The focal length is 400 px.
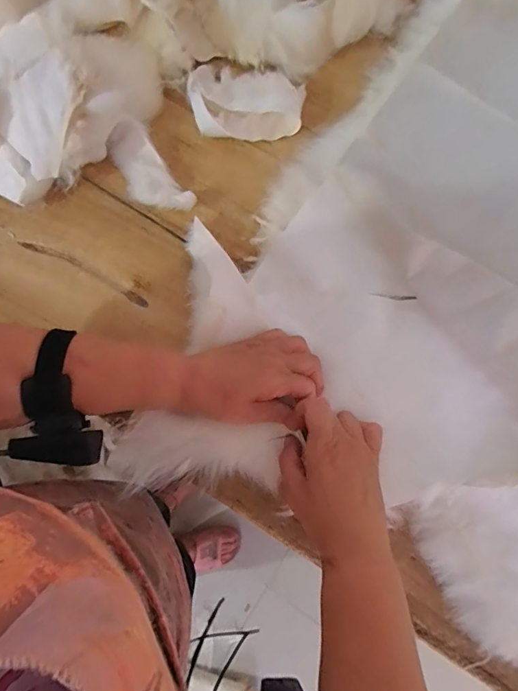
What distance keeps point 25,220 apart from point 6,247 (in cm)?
3.8

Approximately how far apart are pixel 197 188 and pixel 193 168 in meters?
0.03

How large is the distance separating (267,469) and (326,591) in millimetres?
114

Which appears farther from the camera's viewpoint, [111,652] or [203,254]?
[203,254]

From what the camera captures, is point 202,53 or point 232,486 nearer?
point 232,486

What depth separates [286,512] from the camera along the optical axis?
1.325 feet

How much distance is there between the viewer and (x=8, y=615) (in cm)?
19.2

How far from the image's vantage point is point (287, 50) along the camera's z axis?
47.4 cm

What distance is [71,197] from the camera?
46.6 centimetres

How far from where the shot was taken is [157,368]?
36.1cm

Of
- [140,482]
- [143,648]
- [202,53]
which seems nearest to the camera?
[143,648]

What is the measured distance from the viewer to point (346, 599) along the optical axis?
0.32 m

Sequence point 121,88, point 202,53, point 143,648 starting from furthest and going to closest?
point 202,53 → point 121,88 → point 143,648

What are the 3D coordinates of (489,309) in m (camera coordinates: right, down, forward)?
(0.225, -0.036, 0.398)

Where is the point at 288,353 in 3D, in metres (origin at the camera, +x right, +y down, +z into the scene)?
(0.029, 0.008, 0.406)

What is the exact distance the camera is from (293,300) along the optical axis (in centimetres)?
43.8

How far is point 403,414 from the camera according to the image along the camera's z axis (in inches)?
16.21

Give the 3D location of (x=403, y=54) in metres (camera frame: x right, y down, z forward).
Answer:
(0.182, -0.366, 0.495)

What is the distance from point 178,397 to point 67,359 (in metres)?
0.10

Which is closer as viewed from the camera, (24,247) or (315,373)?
(315,373)

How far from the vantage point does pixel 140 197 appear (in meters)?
0.46

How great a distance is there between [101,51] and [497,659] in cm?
75.3

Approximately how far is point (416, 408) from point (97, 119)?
455 millimetres
